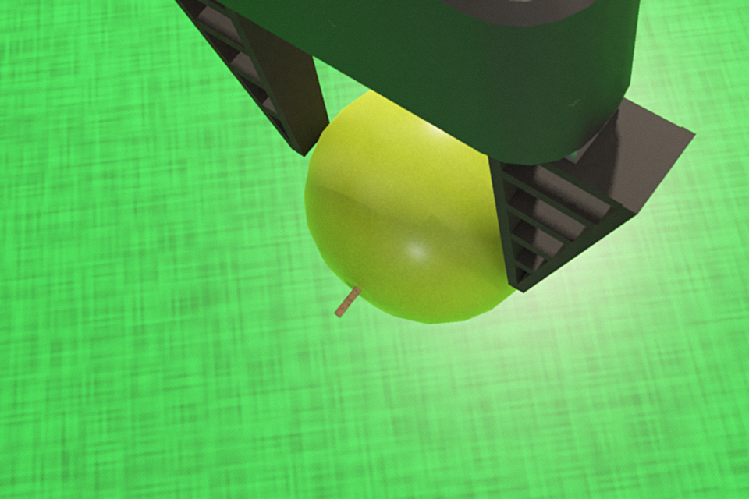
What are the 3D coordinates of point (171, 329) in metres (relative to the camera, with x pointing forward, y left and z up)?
(0.516, 0.093, -0.037)

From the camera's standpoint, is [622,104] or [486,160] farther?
[486,160]

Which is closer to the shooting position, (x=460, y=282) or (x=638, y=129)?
(x=638, y=129)

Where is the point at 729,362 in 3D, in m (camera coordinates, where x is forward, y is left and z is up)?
(0.503, -0.158, -0.050)

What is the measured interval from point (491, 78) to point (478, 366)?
0.320 metres

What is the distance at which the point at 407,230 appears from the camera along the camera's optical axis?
30.7 centimetres

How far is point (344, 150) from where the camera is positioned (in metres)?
0.318

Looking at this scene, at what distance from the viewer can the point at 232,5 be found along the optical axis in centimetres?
24.4

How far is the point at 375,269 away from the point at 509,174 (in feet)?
0.252

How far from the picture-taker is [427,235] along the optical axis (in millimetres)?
307

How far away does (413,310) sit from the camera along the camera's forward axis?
32.7 centimetres

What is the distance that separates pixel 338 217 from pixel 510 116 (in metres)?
0.118

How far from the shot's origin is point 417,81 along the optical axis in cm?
21.5

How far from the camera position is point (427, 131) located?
0.309 meters

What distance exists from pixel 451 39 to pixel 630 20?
1.30 inches

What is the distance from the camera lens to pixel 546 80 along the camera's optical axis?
0.194 metres

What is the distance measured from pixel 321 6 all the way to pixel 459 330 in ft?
1.025

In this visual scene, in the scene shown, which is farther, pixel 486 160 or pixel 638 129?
pixel 486 160

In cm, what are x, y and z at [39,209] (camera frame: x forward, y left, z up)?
(54.8, 16.3, 2.0)

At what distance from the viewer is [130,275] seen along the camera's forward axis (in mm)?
530

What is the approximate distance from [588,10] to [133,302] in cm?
37.7
